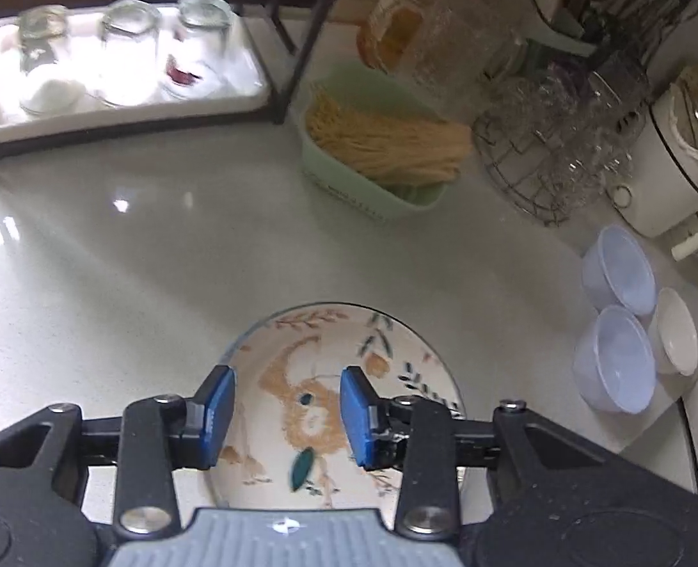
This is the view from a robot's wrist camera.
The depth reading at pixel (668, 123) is 533 mm.
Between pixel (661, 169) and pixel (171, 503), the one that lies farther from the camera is pixel (661, 169).
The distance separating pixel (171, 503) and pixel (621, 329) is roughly 554 mm.
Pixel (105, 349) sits 305 mm from the camera.
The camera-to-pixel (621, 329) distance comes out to 496 mm.
